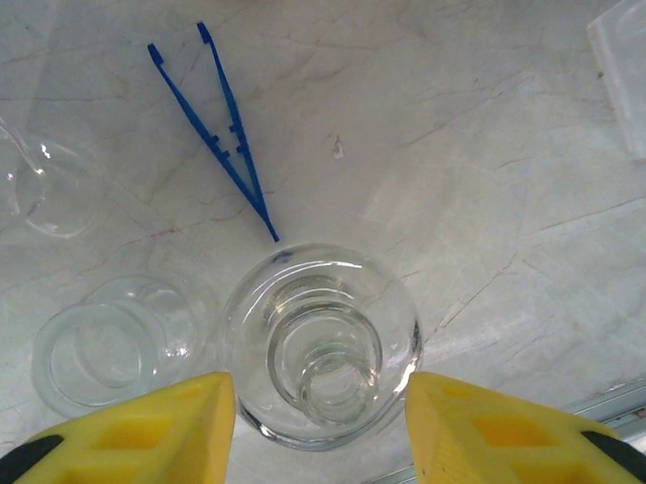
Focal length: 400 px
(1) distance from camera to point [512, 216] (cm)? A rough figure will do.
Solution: 20 cm
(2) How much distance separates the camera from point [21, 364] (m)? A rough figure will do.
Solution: 0.18 m
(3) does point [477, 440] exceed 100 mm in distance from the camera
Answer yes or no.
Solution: no
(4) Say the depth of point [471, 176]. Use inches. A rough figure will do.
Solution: 8 in
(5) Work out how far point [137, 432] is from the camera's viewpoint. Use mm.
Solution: 71 mm
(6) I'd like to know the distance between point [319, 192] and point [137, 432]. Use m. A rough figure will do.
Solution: 0.14 m
